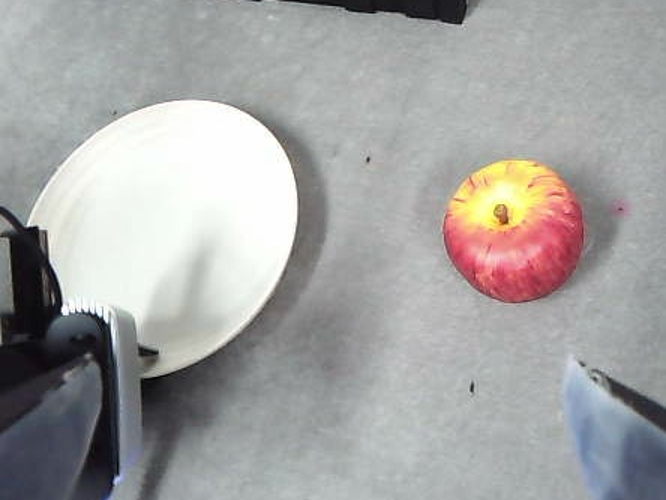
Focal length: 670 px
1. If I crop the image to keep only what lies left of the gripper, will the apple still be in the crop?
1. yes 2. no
2
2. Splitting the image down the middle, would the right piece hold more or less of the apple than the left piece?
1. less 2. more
2
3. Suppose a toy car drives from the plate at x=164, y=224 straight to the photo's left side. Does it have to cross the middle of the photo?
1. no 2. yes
1
